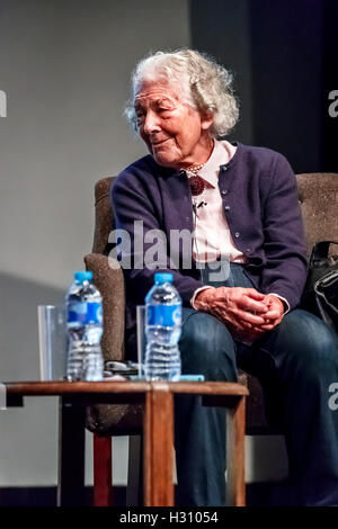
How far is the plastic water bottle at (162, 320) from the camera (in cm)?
702.6
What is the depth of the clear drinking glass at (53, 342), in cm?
702.6
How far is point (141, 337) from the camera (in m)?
7.047
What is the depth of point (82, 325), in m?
7.003
